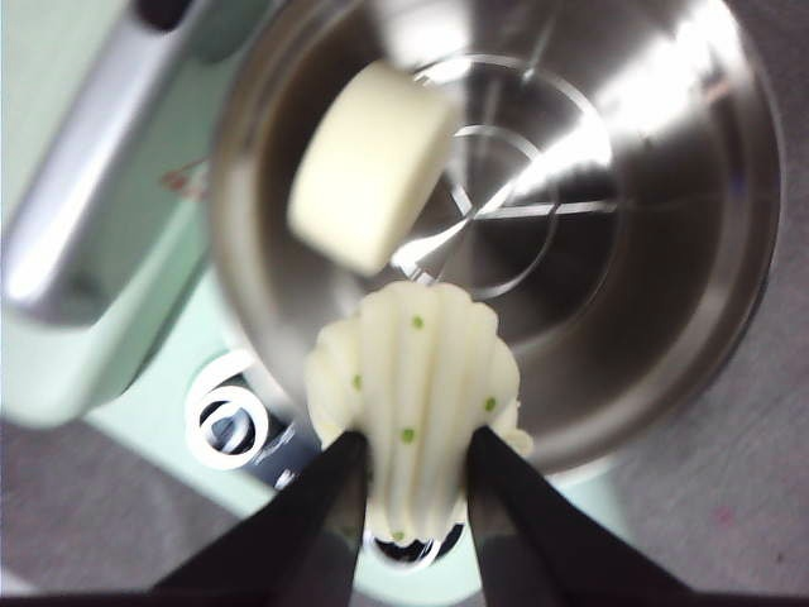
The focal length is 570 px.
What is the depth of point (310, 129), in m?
0.167
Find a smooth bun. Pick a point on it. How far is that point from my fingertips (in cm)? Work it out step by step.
Where the fingertips would meet: at (419, 438), depth ≈ 12.3 cm
Smooth bun: at (373, 166), depth ≈ 16.5 cm
Ahead = object depth - fingertip depth = 16.5 - 12.3 = 4.2 cm
Right of the fingertips ≈ -1.3 cm
Down from the fingertips ≈ -6.9 cm
Distance = √(ahead² + right² + down²) = √(4.2² + (-1.3)² + (-6.9)²) = 8.2 cm
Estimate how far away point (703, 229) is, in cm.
16.4
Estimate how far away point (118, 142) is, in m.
0.174
